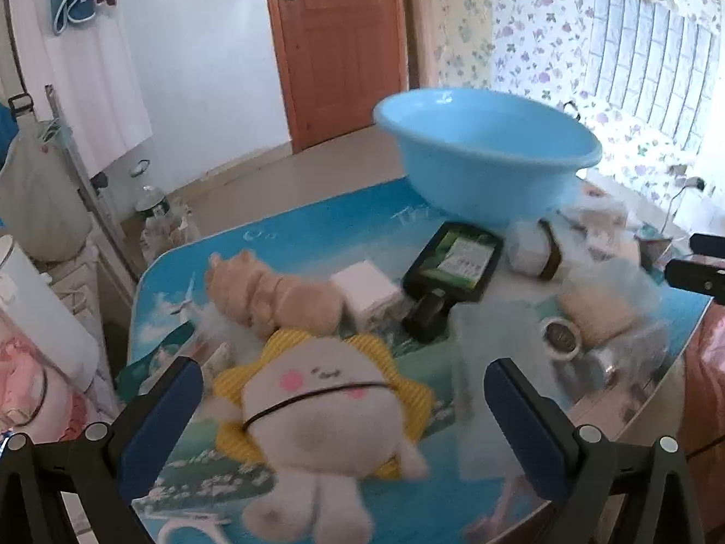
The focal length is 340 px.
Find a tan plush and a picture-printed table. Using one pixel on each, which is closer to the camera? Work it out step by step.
Tan plush: pixel (264, 291), depth ≈ 22.2 cm
Picture-printed table: pixel (395, 515), depth ≈ 14.2 cm
Depths: 14.2 < 22.2
Closer: picture-printed table
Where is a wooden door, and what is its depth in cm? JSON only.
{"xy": [341, 18], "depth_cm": 142.5}
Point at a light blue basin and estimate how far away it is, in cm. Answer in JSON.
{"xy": [488, 155], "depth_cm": 22.8}
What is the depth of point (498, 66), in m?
1.432
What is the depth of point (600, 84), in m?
1.026
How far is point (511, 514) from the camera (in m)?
0.129
